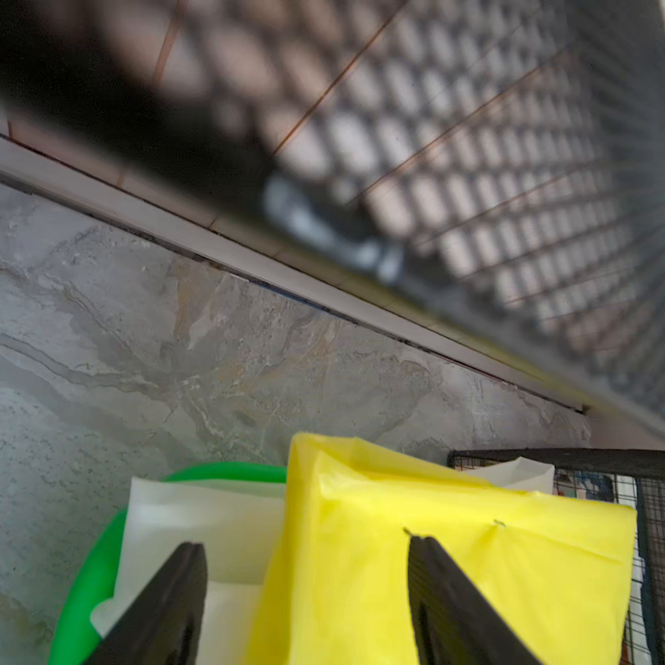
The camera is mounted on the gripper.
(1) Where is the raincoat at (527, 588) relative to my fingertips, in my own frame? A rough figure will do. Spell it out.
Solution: Twelve centimetres right, eleven centimetres down and six centimetres forward.
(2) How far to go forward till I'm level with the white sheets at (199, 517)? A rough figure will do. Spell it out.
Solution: Four centimetres.
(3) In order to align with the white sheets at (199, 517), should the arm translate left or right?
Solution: Left.
